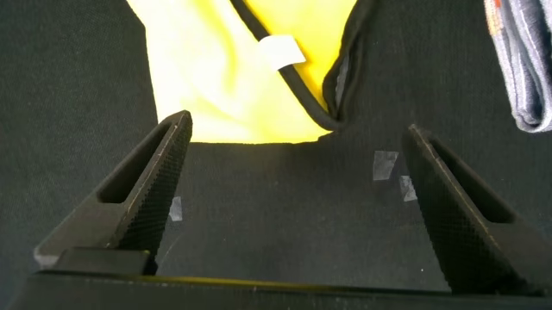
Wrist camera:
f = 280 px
How much jaw opening does the small white tag at (279,46) require? -> 0.9 in
Give an estimate of the distance between the grey towel at (518,17) and the yellow cloth at (216,81). -> 9.0 in
Find the depth of the yellow cloth at (216,81). -> 7.3 in
